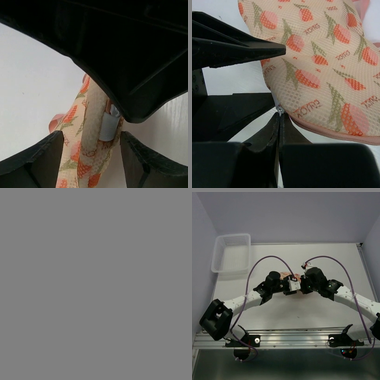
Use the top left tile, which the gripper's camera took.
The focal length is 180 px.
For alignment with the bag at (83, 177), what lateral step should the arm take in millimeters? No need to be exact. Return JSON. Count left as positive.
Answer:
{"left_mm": 7}
